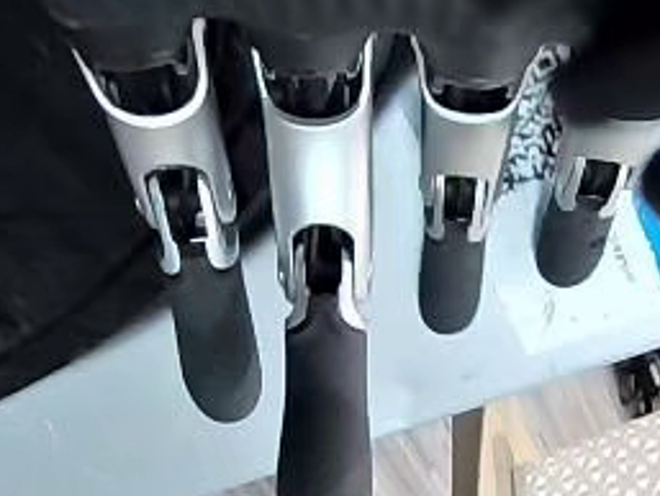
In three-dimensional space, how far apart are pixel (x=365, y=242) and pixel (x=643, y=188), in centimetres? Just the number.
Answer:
5.4
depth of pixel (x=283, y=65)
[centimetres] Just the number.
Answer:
10.9
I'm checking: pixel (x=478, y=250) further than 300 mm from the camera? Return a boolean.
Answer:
false
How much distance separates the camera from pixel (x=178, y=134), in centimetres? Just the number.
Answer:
11.4
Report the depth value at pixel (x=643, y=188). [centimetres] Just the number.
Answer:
8.1
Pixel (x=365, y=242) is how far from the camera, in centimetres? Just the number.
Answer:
12.7
